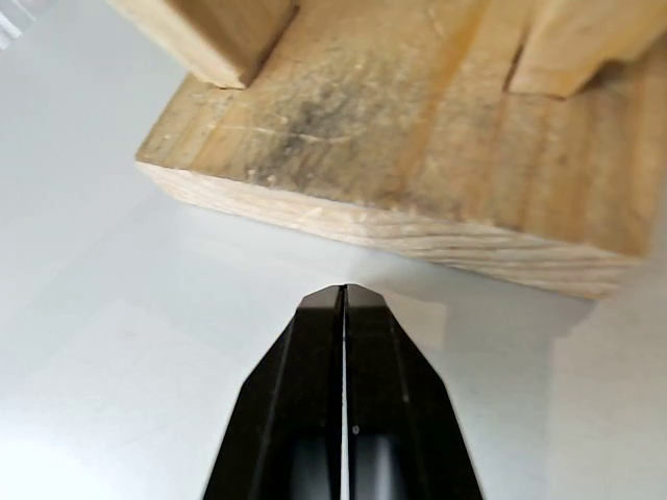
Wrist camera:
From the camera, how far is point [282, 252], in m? The camera is 0.127 metres from point [282, 252].
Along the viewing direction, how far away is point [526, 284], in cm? I'd say 9.8 centimetres.
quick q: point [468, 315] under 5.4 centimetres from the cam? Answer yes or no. No.
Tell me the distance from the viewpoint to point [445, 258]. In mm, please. It's 102 millimetres away.
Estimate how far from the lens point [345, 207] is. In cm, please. 9.7 centimetres from the camera.
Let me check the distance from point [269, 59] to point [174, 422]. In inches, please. 5.7 inches or so.
